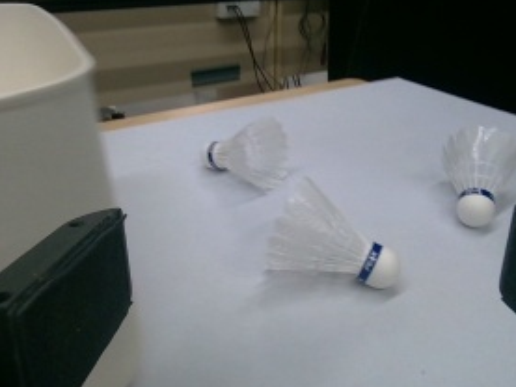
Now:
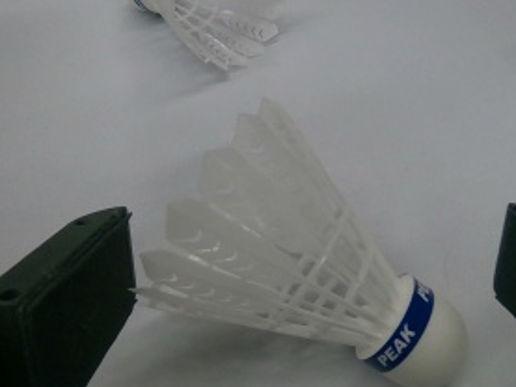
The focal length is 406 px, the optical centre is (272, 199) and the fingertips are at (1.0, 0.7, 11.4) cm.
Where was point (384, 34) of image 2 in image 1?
[341, 172]
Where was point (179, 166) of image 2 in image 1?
[252, 229]
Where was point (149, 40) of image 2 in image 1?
[218, 180]
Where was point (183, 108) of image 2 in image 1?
[246, 207]
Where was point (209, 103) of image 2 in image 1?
[259, 204]
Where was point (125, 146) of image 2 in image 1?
[222, 223]
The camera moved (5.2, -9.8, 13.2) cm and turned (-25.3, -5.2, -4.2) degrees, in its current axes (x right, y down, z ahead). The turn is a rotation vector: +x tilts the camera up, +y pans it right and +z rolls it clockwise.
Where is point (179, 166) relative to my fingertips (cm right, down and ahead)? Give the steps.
Same point in image 1: (252, 229)
Lens distortion: small
With the camera's turn undone = (252, 229) rotated by (25.3, 5.2, 4.2) degrees = (294, 42)
Shift in y = 42 - 166 = -124 px
Pixels from centre = 42 - 199 = -157 px
Depth = (focal length · move down - pixels from centre · move ahead) / shift = (406 · (-9.8) - (-157) · 13.2) / (-124) = (-3978.8 - (-2072.4)) / (-124) = -1906.4 / (-124) = 15.4 cm
Right of the camera = (x - centre x) · depth / focal length = (179 - 272) · 15.4 / 406 = -3.5 cm
Down from the camera = (y - centre y) · depth / focal length = (166 - 199) · 15.4 / 406 = -1.3 cm
Offset = (right, down, depth) - fingertips = (-3.5, -1.3, 15.4) - (1.0, 0.7, 11.4) = (-4.5, -2.0, 4.0) cm
Between the fingers? no
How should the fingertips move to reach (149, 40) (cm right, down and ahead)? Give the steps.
Same point in image 1: (218, 180)
Lens distortion: small
With the camera's turn undone = (218, 180) rotated by (25.3, 5.2, 4.2) degrees = (260, -19)
Shift in x = 260 - 149 = 111 px
Pixels from centre = 260 - 272 = -12 px
Depth = (focal length · move right - pixels from centre · move ahead) / shift = (406 · 5.2 - (-12) · 13.2) / 111 = (2111.2 - (-158.4)) / 111 = 2269.6 / 111 = 20.4 cm
Right of the camera = (x - centre x) · depth / focal length = (149 - 272) · 20.4 / 406 = -6.2 cm
Down from the camera = (y - centre y) · depth / focal length = (40 - 199) · 20.4 / 406 = -8.0 cm
Offset = (right, down, depth) - fingertips = (-6.2, -8.0, 20.4) - (1.0, 0.7, 11.4) = (-7.2, -8.7, 9.0) cm
Between the fingers? no
